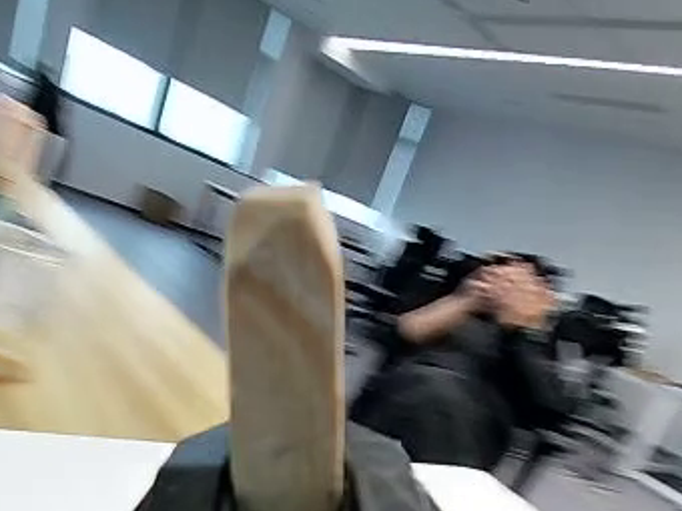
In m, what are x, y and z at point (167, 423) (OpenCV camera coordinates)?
(-0.158, 0.152, 0.525)

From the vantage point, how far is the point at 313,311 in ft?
0.22

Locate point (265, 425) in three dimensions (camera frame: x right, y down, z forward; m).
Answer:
(-0.008, 0.019, 0.066)

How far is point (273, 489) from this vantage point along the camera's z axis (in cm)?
6.6

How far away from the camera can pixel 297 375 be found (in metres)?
0.07

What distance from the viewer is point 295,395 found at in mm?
66

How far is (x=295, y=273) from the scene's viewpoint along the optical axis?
66 millimetres

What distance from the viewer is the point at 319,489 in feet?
0.22

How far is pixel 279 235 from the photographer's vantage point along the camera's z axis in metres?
0.07

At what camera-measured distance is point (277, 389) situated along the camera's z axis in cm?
6.6

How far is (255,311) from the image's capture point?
0.07 metres
